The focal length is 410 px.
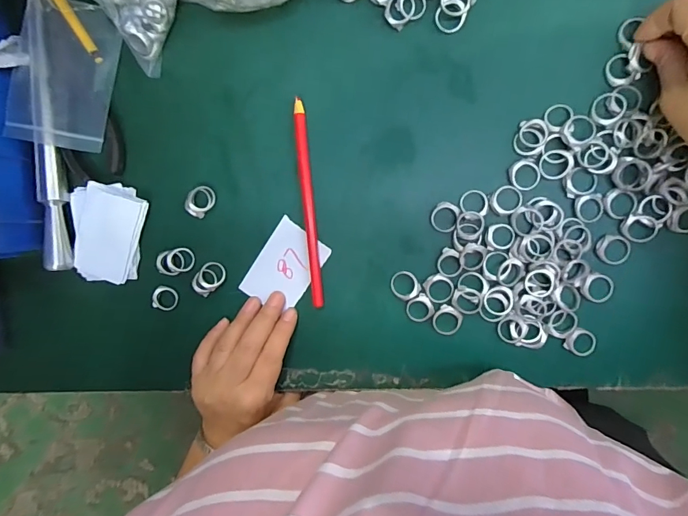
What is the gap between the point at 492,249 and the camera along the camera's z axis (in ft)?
1.070

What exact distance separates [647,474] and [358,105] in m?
0.307

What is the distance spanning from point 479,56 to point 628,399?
1017 millimetres

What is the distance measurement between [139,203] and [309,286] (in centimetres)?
16.5

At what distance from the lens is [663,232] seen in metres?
0.309

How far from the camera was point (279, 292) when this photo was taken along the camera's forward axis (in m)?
0.356

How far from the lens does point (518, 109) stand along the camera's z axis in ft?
1.039

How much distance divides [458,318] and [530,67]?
200mm

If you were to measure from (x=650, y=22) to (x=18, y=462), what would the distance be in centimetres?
193.5

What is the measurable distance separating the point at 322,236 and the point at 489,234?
0.135 m

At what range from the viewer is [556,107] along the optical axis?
1.018 feet

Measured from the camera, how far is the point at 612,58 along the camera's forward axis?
0.992 ft

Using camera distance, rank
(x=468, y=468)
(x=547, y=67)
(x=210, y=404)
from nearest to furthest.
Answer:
(x=468, y=468), (x=547, y=67), (x=210, y=404)

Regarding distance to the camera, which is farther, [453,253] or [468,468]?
[453,253]

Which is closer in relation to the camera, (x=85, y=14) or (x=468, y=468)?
(x=468, y=468)

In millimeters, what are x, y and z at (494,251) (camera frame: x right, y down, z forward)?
(119, -5, 326)

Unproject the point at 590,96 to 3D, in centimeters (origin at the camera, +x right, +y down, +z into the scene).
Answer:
(18.4, -12.1, 30.8)

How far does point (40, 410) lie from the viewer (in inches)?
53.40

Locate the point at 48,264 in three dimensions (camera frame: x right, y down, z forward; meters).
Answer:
(-0.261, 0.005, 0.364)

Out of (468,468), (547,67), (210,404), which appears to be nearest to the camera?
(468,468)

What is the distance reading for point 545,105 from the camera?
1.029 feet

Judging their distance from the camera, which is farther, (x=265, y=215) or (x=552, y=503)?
(x=265, y=215)

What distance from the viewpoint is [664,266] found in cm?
31.4
